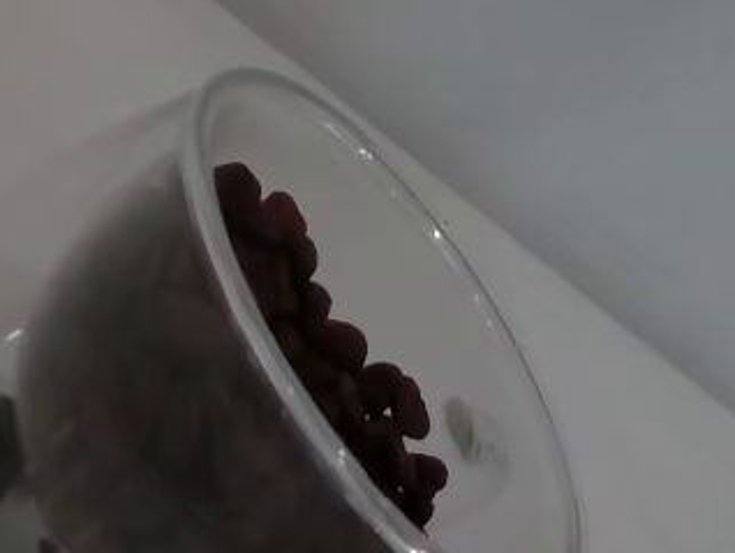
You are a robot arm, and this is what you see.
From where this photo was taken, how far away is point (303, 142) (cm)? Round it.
The distance from the camera to point (303, 142) is 23 centimetres.

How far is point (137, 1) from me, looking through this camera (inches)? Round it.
The camera is separated from point (137, 1) by 16 inches.

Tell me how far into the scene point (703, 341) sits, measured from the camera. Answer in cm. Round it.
From the lens, point (703, 341) is about 69 centimetres away.

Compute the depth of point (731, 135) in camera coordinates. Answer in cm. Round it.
The distance from the camera to point (731, 135) is 58 centimetres.

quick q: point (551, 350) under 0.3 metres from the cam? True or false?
False.

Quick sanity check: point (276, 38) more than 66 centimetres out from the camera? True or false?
False.

